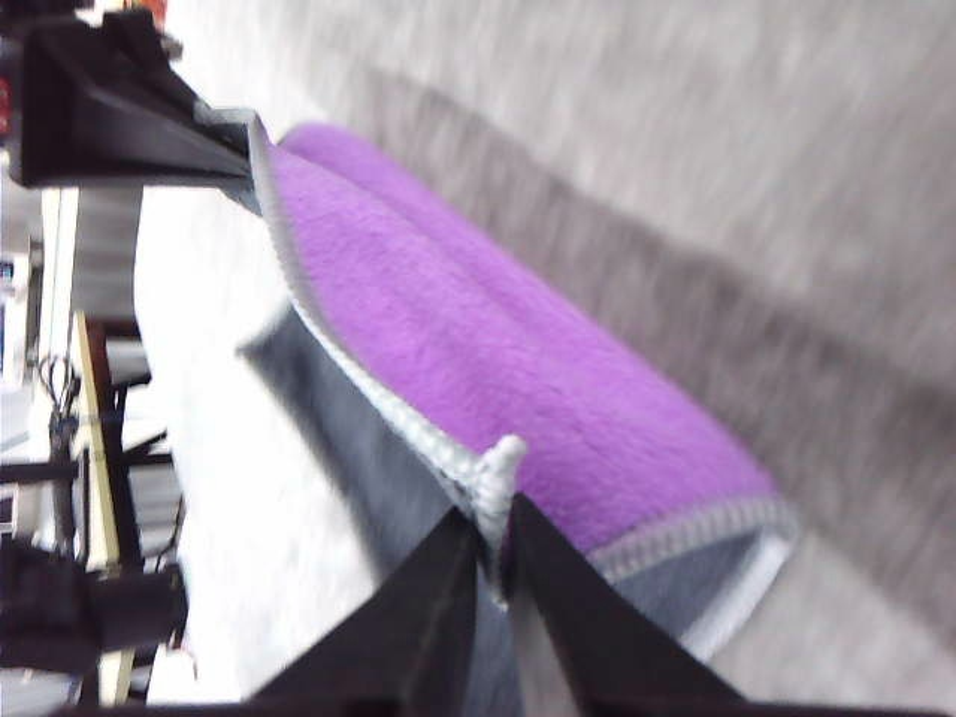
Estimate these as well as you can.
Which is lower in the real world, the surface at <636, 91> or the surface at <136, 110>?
surface at <636, 91>

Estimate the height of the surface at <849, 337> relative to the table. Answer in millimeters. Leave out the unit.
0

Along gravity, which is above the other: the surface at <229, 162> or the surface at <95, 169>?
surface at <95, 169>

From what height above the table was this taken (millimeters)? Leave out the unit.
121

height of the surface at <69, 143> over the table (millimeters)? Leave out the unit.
104

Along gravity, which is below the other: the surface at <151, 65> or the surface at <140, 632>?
surface at <140, 632>

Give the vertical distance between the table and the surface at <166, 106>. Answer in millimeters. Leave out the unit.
74

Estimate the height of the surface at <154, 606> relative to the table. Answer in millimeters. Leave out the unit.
20

